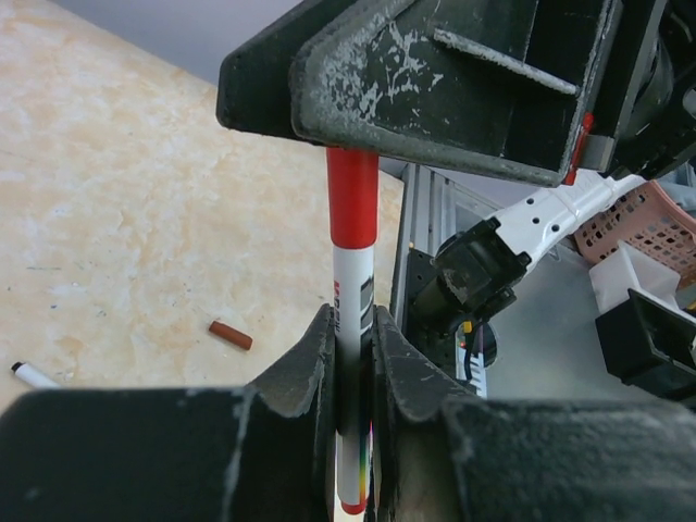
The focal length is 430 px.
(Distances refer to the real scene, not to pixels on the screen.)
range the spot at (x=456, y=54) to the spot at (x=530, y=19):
3.4 cm
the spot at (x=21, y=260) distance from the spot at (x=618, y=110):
43.3 cm
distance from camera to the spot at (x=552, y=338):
62.1 cm
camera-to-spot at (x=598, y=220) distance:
77.2 cm
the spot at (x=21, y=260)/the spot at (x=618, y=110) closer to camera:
The spot at (x=618, y=110)
